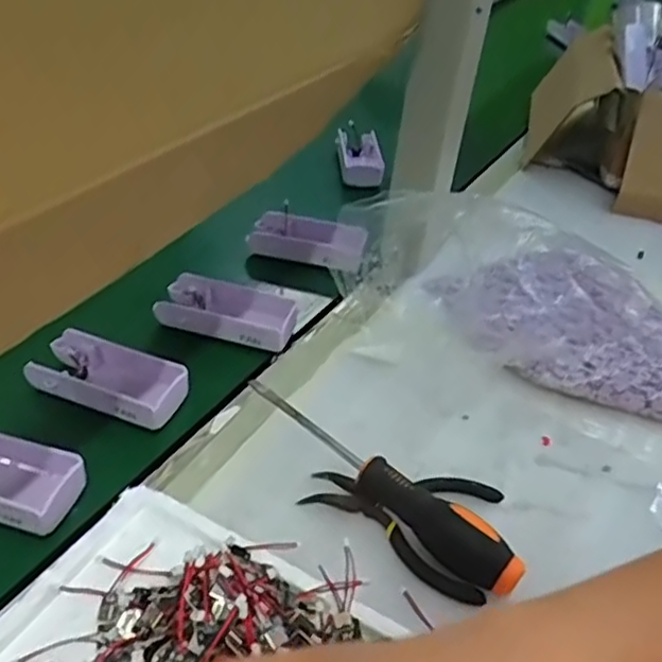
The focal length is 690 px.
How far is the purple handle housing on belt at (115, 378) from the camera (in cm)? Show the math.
Opposite edges: (29, 362), (177, 411)
Real size across the line of sight ~ 10.9 cm
Size in pixels = sqrt((177 - 29)**2 + (411 - 362)**2) = 156 px
Distance from the camera = focal length * real size / size in pixels = 690 * 10.9 / 156 = 48.2 cm
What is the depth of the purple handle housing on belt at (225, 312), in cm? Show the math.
Opposite edges: (156, 301), (291, 335)
Real size across the line of sight ~ 11.0 cm
Size in pixels = sqrt((291 - 156)**2 + (335 - 301)**2) = 139 px
Distance from the camera = focal length * real size / size in pixels = 690 * 11.0 / 139 = 54.6 cm
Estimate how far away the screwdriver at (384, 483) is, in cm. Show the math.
Opposite edges: (253, 380), (513, 589)
Real size across the line of sight ~ 20.1 cm
Size in pixels = sqrt((513 - 253)**2 + (589 - 380)**2) = 334 px
Distance from the camera = focal length * real size / size in pixels = 690 * 20.1 / 334 = 41.5 cm
